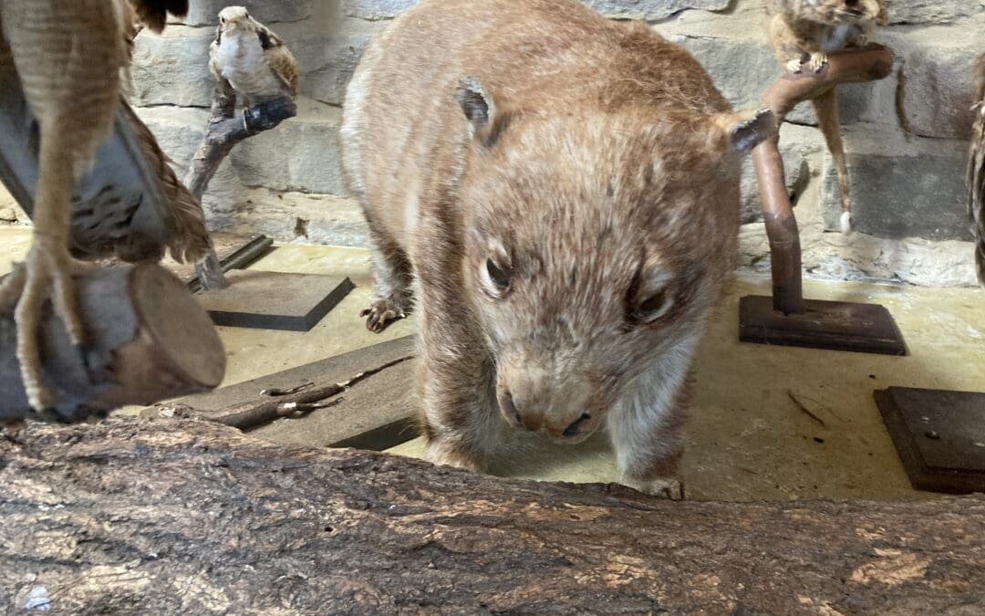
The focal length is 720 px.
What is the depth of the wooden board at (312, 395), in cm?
66.2
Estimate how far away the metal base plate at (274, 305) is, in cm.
91.5
